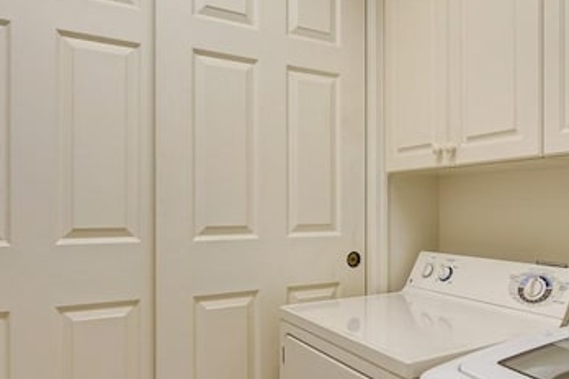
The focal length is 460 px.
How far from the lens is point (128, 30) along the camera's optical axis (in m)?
1.56

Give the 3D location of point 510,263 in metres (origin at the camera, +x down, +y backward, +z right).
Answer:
(0.24, -1.38, 0.74)

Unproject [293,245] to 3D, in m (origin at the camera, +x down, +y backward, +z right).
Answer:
(0.21, -1.71, 0.04)

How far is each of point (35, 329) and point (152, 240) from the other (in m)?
0.39

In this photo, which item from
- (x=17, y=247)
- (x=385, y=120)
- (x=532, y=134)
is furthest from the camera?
(x=385, y=120)

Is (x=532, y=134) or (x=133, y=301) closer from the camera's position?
(x=532, y=134)

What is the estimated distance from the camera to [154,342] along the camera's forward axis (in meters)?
1.56

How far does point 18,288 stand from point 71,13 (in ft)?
2.65

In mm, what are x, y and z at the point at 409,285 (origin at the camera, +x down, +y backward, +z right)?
(379, -1738, 498)

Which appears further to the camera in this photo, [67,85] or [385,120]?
[385,120]

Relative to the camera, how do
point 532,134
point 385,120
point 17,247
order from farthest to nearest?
point 385,120, point 17,247, point 532,134

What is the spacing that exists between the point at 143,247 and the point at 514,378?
1.17m

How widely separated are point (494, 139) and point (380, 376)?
0.76m

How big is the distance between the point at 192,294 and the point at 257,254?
0.25 meters

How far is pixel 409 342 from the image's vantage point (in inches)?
41.7

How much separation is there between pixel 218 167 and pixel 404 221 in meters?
0.78

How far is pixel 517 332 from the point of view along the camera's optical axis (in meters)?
1.09

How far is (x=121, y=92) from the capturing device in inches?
61.0

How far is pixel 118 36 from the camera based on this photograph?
1547 millimetres

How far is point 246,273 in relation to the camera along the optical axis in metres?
1.64

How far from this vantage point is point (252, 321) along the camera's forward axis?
1.65 m

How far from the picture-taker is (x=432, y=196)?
1946 millimetres

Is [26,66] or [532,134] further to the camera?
[26,66]
